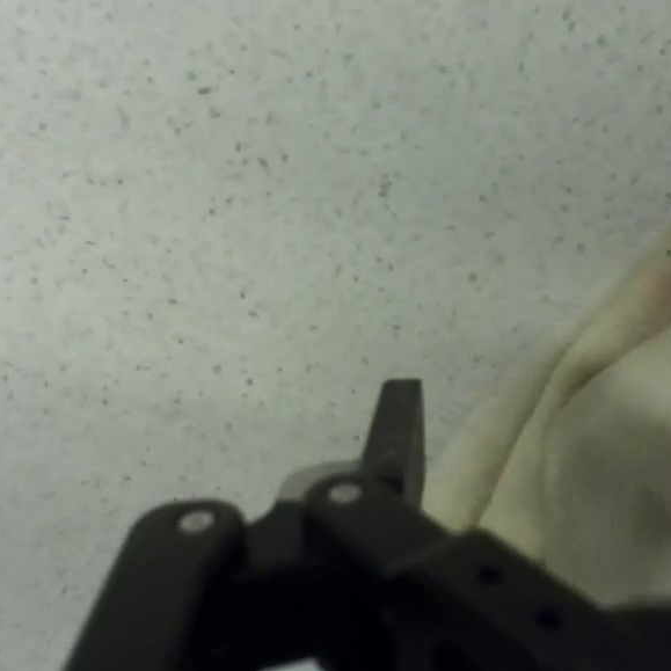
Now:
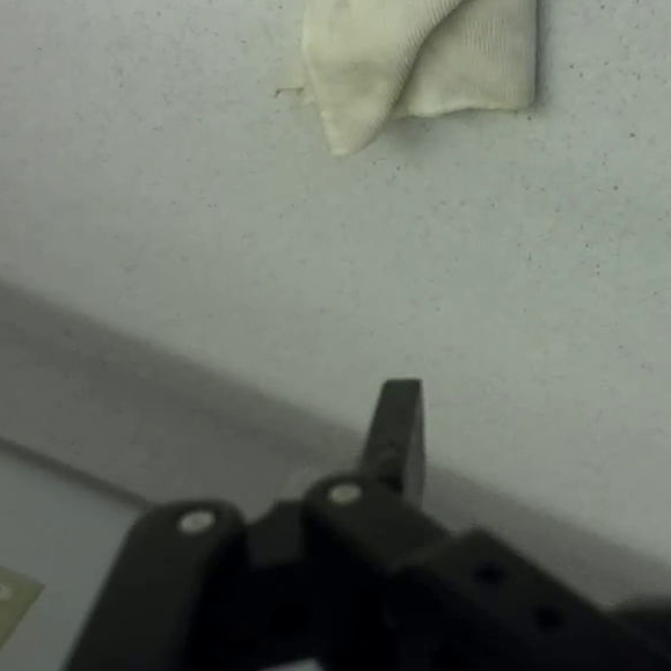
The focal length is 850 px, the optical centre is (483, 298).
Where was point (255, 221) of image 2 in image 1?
out of view
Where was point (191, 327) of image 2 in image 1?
out of view
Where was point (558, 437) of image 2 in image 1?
out of view
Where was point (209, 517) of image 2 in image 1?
on the gripper
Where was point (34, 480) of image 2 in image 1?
out of view
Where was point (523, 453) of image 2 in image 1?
out of view
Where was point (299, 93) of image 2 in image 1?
hidden
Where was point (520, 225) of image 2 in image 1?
out of view
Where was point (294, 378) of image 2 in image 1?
out of view
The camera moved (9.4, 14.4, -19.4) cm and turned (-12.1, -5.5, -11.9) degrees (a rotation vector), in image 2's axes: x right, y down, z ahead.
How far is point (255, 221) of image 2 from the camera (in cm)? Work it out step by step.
Same point in image 1: out of view, so can't triangulate
Depth by eye ≈ 58.5 cm
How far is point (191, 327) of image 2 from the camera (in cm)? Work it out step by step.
Same point in image 1: out of view, so can't triangulate
Depth by eye ≈ 67.4 cm
